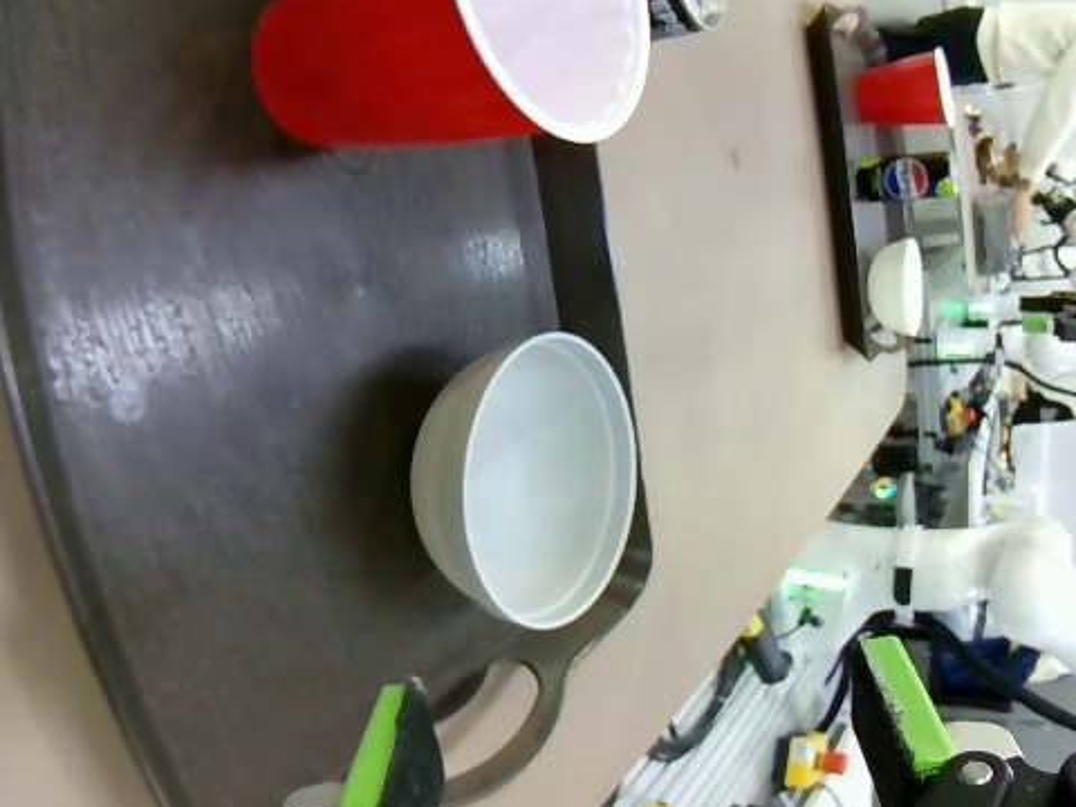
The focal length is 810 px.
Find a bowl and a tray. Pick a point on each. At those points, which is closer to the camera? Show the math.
Bowl: at (523, 467), depth: about 35.2 cm
Tray: at (238, 310), depth: about 24.2 cm
Compare the depths: 24.2 < 35.2
Closer to the camera: tray
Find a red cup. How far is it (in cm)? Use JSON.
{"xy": [906, 90], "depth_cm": 90.7}
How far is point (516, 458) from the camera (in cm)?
35.1
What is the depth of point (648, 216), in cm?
48.5
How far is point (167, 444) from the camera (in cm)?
21.9
